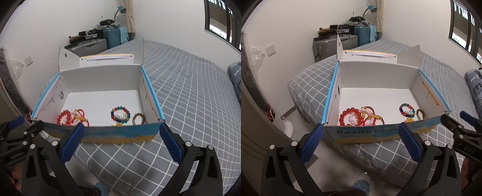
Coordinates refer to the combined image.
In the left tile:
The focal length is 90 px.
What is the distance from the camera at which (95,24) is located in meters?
0.890

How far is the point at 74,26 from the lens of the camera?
0.710 m

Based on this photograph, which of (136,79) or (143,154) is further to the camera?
(136,79)

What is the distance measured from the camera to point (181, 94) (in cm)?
38.7

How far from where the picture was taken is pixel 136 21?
985 millimetres

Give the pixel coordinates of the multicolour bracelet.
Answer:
(120, 114)

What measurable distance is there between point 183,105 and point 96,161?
37.8cm

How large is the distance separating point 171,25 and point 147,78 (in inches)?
43.75

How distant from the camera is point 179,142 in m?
0.066

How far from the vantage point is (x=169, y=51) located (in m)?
0.839

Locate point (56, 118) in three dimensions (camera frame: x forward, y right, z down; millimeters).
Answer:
(280, -251, 76)

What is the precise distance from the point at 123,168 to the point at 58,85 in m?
0.365

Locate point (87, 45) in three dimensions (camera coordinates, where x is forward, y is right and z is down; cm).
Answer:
(77.6, -35.3, -52.7)

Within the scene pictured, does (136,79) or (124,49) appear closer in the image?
(136,79)

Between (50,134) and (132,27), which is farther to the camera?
(132,27)

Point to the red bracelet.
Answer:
[64, 115]

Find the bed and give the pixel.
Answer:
[188,93]

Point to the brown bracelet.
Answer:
(138, 118)

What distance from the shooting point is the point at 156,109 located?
196 millimetres

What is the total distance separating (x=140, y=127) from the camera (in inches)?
6.61

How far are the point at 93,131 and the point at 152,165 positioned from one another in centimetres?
17.4
